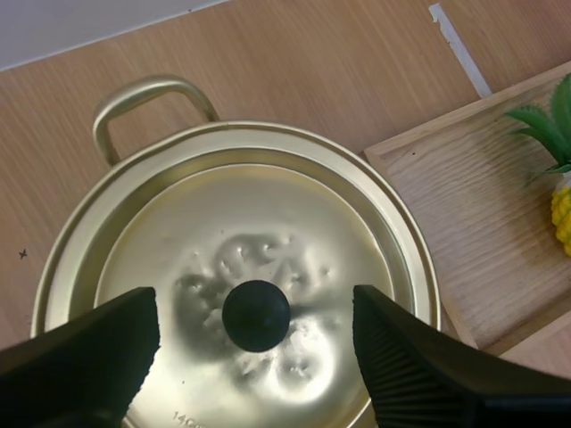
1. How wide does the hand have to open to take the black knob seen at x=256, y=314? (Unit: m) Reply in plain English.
Width-wise, the black knob seen at x=256, y=314 comes in at 0.025 m.
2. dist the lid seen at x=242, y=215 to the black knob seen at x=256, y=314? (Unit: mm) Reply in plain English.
The distance from the lid seen at x=242, y=215 to the black knob seen at x=256, y=314 is 48 mm.
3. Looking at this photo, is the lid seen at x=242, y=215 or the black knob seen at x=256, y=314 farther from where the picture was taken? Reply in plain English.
In terms of distance to the camera, between the lid seen at x=242, y=215 and the black knob seen at x=256, y=314 the larger belongs to the lid.
